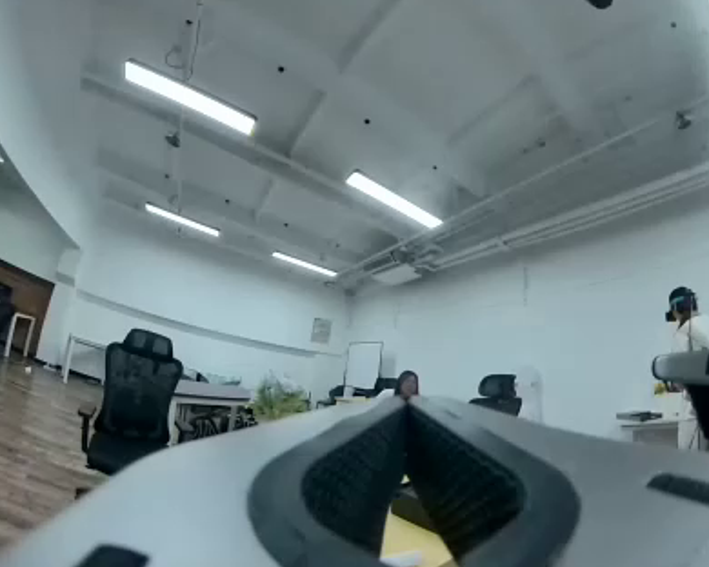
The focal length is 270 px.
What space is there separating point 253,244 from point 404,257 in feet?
9.79

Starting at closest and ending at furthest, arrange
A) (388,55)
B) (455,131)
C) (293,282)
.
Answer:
(388,55) < (455,131) < (293,282)

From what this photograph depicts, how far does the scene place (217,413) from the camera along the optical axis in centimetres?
332.7

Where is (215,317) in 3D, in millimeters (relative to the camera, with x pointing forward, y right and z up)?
(5113, -2671, -655)

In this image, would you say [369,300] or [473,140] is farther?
[369,300]

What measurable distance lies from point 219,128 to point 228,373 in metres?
4.23

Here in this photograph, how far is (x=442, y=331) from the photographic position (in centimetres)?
404.3

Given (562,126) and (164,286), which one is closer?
(562,126)

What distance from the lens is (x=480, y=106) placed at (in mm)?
2294

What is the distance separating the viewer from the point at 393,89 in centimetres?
234.1

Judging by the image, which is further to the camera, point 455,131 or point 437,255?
point 437,255

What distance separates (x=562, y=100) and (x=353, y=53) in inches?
83.98

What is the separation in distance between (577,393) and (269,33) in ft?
15.16

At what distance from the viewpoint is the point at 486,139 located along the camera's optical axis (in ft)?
8.71

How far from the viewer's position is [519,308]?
3.06 meters

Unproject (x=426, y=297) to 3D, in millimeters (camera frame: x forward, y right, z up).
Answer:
(4570, 1222, -243)

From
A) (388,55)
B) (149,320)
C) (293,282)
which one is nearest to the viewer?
(388,55)

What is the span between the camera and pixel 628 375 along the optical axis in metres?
1.79

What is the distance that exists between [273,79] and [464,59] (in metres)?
1.88

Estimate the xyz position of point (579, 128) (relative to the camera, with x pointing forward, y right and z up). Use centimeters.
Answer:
(213.3, 243.7, 173.2)

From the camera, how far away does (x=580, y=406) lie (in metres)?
2.11

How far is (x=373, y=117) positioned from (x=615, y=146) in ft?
9.19

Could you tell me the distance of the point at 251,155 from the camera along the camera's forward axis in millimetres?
3154
